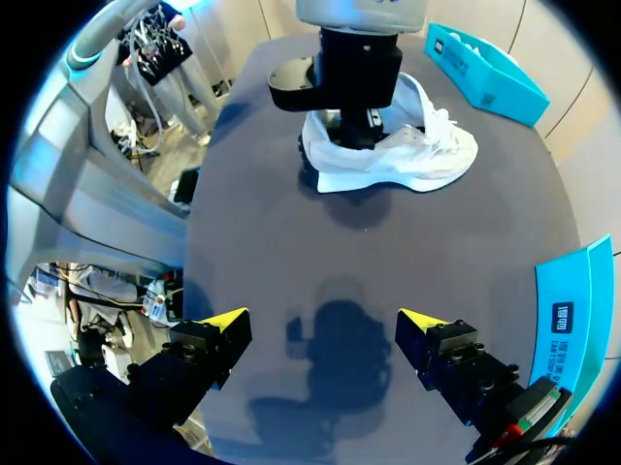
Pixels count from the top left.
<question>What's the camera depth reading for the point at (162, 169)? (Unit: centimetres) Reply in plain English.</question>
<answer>The point at (162, 169) appears at a camera distance of 142 cm.</answer>
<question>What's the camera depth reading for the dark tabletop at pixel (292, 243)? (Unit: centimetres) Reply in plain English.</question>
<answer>The dark tabletop at pixel (292, 243) appears at a camera distance of 29 cm.</answer>
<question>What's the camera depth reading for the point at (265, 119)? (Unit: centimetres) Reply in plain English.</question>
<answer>The point at (265, 119) appears at a camera distance of 36 cm.</answer>
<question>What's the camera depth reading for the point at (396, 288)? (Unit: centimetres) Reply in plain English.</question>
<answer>The point at (396, 288) appears at a camera distance of 26 cm.</answer>
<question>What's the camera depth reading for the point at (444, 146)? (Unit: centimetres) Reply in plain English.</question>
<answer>The point at (444, 146) appears at a camera distance of 23 cm.</answer>
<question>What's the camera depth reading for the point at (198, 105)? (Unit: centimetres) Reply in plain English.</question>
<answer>The point at (198, 105) appears at a camera distance of 156 cm.</answer>
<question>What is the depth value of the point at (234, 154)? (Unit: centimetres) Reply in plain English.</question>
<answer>The distance from the camera to the point at (234, 154) is 35 cm.</answer>
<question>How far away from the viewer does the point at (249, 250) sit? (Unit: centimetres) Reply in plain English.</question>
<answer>The point at (249, 250) is at a depth of 29 cm.</answer>
